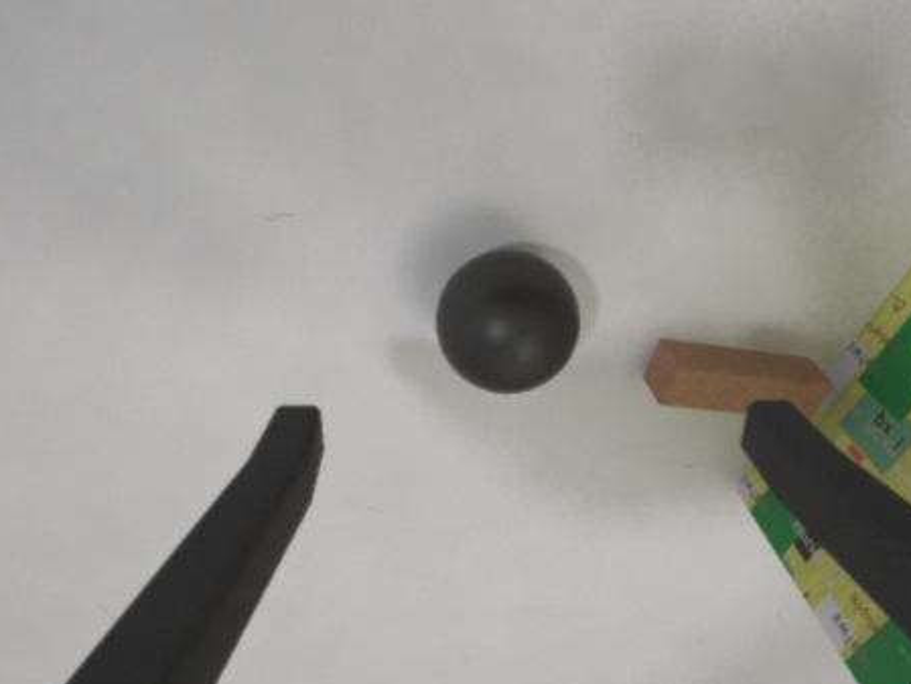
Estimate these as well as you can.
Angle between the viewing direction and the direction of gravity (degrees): 34
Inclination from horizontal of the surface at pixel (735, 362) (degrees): 89
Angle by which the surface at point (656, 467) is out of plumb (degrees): 90
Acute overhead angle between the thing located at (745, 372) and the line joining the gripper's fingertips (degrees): 13
